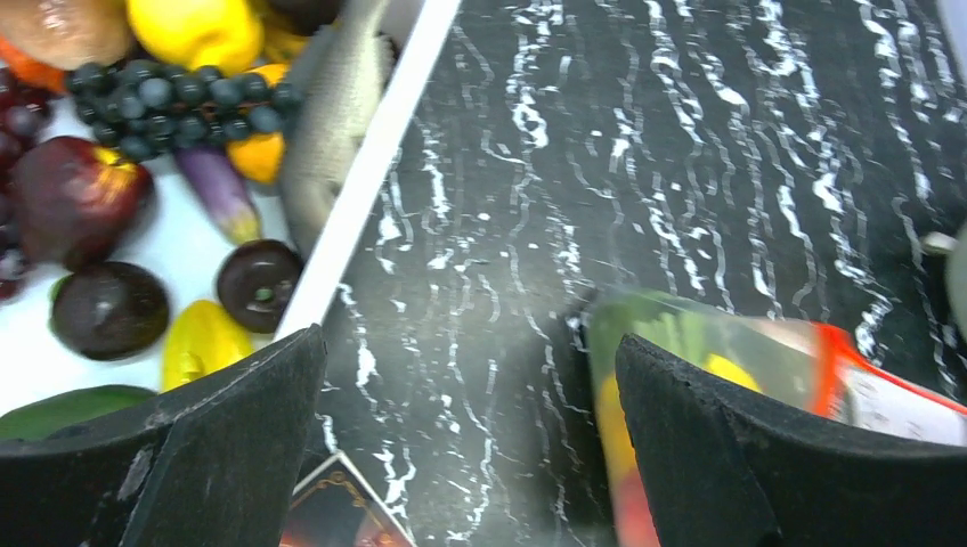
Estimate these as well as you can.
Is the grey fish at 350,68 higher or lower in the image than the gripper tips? higher
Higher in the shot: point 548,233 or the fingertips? point 548,233
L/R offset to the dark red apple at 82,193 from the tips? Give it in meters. 0.235 to the left
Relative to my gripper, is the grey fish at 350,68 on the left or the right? left
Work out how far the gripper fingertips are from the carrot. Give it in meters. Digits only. 0.357
